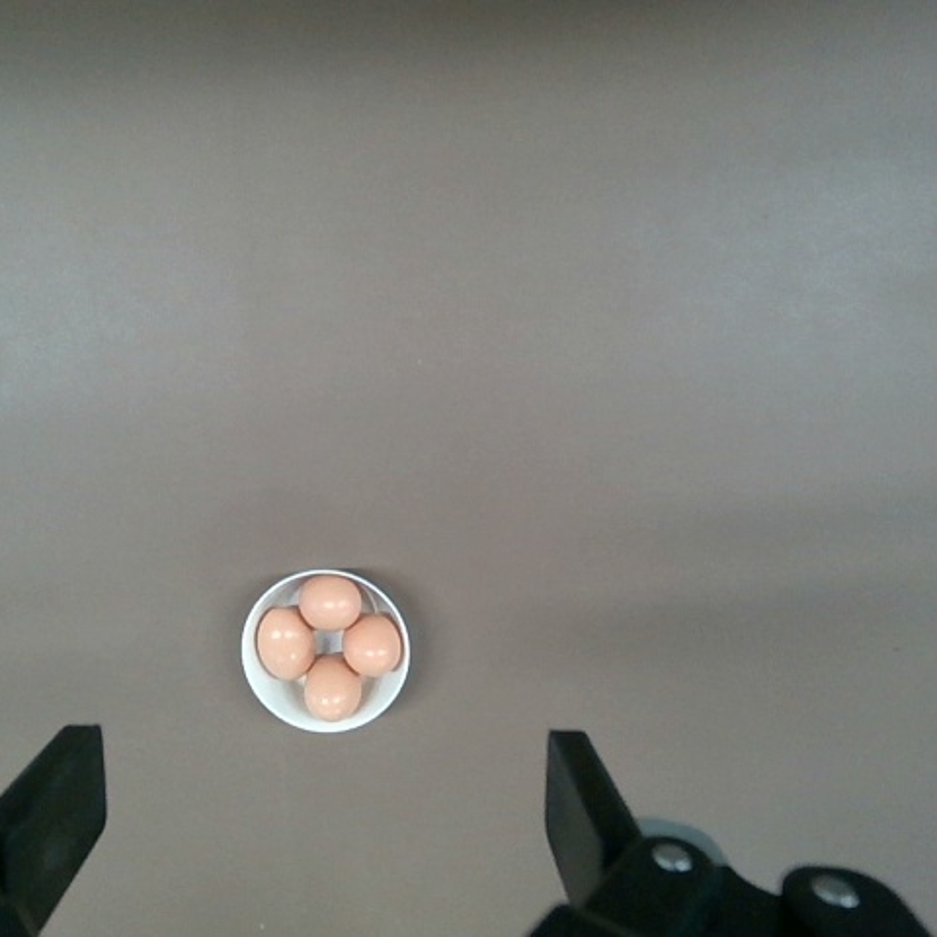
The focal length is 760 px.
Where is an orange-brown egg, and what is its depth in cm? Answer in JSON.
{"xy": [369, 643], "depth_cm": 52.1}
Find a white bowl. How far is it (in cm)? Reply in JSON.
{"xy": [280, 693], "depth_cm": 54.5}
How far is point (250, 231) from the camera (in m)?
0.543
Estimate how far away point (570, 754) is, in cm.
13.4
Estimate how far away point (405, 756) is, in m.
0.586
